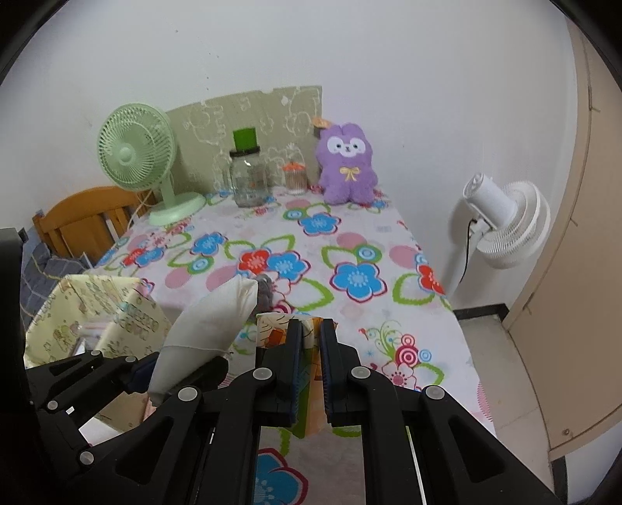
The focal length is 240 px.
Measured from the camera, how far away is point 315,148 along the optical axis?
1.976 feet

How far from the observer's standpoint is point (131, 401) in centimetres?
16.4

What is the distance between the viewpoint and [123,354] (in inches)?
6.59

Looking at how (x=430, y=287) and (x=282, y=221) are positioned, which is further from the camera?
(x=282, y=221)

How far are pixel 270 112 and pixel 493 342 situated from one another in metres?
1.425

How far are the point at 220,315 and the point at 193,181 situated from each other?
0.670 m

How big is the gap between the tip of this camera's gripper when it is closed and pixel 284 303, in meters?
0.188

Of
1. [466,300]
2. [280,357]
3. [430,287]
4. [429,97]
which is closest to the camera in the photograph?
[280,357]

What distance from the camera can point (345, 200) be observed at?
536mm

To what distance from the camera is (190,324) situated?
121 millimetres

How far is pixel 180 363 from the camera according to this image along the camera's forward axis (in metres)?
0.109

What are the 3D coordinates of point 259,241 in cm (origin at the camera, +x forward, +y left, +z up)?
(43.5, 9.1, 4.6)

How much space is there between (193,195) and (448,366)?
2.298 feet

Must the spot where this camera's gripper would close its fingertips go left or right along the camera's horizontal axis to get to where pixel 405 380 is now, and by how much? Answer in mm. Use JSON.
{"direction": "right", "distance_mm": 100}

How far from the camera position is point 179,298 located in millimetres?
326

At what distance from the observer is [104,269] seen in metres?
0.400

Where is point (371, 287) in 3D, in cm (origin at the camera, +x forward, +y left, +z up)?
(32.8, -8.8, -3.0)

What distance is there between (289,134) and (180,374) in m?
0.627

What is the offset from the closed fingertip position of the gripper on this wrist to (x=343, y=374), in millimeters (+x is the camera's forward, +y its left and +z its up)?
(-50, -11, -3)

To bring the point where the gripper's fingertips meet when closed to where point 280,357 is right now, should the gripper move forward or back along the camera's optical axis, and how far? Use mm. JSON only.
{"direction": "back", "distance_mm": 36}

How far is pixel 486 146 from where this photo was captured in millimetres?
542

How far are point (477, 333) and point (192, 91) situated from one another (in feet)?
5.209

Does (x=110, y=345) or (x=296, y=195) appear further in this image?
(x=296, y=195)

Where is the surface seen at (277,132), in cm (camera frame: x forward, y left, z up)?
(57.2, 8.5, 36.2)

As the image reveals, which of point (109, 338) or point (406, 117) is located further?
point (406, 117)

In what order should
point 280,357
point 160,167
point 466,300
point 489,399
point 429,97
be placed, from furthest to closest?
point 466,300
point 489,399
point 429,97
point 160,167
point 280,357
